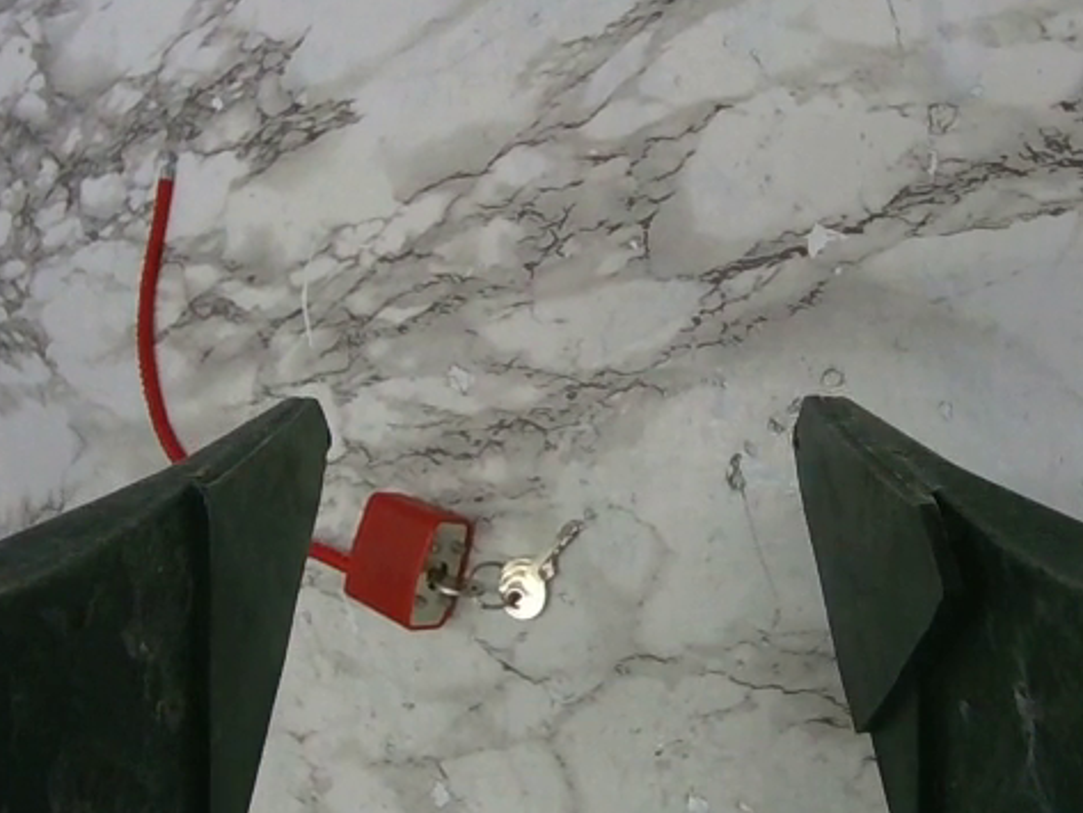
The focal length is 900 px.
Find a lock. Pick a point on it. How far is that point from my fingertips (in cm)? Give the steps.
Where the fingertips would meet: pixel (560, 415), depth ≈ 14.9 cm
Lock: pixel (406, 562), depth ≈ 26.0 cm
Forward = object depth - fingertip depth = 26.0 - 14.9 = 11.1 cm
Right of the fingertips ≈ -5.0 cm
Down from the fingertips ≈ 5.6 cm
Straight-line distance = sqrt(forward^2 + right^2 + down^2) = sqrt(11.1^2 + (-5.0)^2 + 5.6^2) = 13.4 cm
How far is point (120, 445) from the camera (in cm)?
37.5
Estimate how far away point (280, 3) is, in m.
0.382
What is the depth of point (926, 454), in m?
0.113
